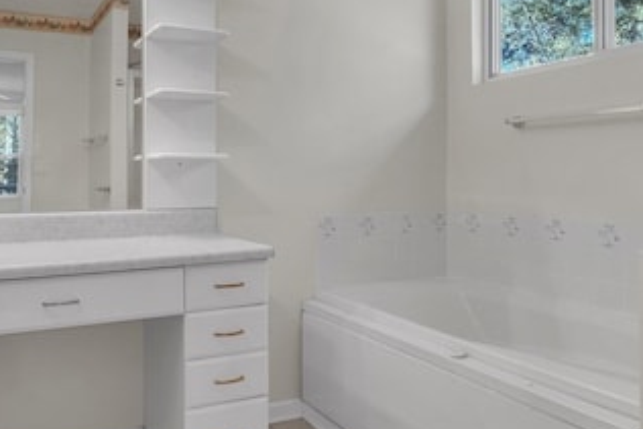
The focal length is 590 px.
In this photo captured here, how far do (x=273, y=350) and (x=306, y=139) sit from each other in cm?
97

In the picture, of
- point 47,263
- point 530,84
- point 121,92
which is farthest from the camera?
point 530,84

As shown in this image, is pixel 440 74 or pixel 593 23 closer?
pixel 593 23

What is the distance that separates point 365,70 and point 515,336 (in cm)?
140

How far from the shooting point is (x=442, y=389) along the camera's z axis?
6.43ft

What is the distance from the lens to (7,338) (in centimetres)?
207

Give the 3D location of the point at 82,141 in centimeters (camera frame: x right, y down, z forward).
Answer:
(-93, -29, 217)

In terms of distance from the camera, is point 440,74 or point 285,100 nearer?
point 285,100

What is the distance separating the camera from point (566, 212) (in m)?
2.63

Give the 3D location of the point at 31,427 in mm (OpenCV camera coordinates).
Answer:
(-1087, 793, 2147)

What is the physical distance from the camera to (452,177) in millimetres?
3133

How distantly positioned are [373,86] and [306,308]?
1108 mm

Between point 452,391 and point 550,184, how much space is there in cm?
118

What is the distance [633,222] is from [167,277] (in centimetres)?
176

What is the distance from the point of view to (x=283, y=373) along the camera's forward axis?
2696 millimetres

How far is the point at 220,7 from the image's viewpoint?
8.03ft

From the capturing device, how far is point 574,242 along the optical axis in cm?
260

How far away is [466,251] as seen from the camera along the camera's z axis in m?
3.08

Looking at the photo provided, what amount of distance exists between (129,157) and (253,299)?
790 mm

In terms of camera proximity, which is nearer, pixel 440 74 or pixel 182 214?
pixel 182 214

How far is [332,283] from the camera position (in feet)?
9.17

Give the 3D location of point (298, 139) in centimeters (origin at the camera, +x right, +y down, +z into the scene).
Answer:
(-12, -35, 267)

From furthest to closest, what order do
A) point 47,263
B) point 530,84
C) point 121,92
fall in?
point 530,84 > point 121,92 > point 47,263
